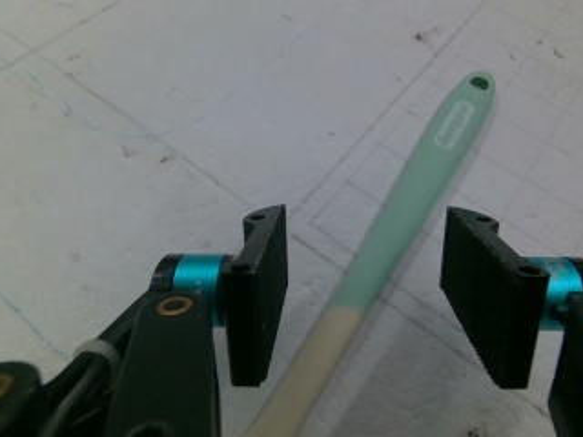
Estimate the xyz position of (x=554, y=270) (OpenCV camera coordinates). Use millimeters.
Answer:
(51, 10, 72)

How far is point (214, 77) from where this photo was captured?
155mm

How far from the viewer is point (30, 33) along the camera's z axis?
169 millimetres

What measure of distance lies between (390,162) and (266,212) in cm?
5.7

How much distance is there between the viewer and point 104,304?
11.4 centimetres

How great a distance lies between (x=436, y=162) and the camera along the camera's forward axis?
12.9cm

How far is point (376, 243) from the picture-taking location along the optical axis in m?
0.12

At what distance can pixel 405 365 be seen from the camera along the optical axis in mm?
103

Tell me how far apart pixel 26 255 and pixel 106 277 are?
0.084 feet

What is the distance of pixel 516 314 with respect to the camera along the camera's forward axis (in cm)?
6.6

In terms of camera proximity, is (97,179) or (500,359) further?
(97,179)

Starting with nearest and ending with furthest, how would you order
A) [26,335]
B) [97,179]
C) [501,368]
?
1. [501,368]
2. [26,335]
3. [97,179]

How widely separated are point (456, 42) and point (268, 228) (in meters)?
0.13

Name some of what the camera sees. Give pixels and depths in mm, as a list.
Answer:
- slim utensil handle (416,186): 126 mm

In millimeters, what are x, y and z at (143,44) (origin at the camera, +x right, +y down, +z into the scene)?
(-59, -70, 164)

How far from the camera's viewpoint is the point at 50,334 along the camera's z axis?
0.365 ft

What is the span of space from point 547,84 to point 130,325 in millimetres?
168

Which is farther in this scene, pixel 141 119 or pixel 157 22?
pixel 157 22
